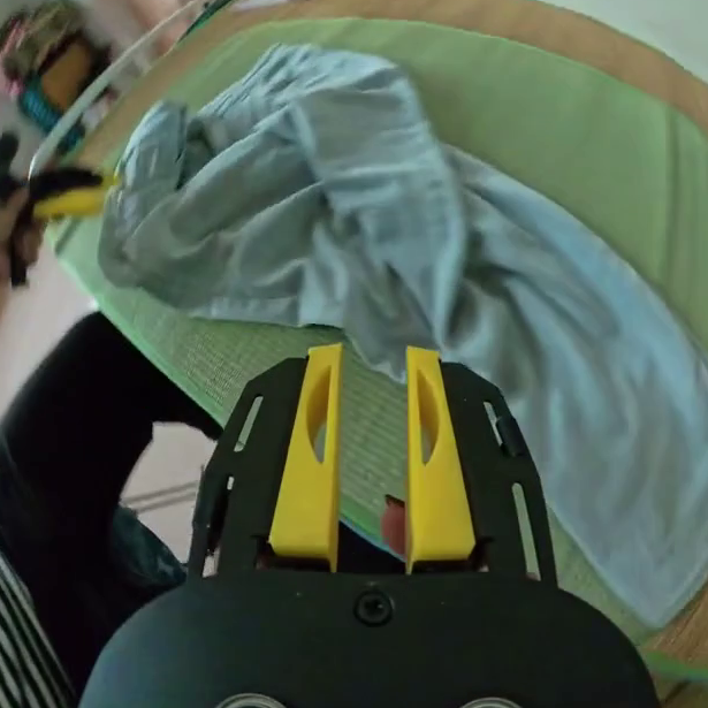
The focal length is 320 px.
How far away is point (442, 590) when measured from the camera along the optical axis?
45 mm

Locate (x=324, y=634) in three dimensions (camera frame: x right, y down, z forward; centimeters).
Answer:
(-0.6, 4.5, 4.0)

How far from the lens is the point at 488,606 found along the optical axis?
0.137 ft

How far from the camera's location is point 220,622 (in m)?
0.040

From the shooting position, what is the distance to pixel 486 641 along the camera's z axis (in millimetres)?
37

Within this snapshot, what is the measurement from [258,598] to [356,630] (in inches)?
0.69

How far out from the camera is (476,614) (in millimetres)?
41

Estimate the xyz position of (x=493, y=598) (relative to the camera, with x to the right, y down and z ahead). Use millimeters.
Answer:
(24, 42, 43)

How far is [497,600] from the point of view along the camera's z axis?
0.042m

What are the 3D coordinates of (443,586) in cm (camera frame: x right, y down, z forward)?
(1.5, 4.0, 4.6)

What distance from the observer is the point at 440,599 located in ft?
0.144

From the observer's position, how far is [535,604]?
40 millimetres

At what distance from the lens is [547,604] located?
0.131ft
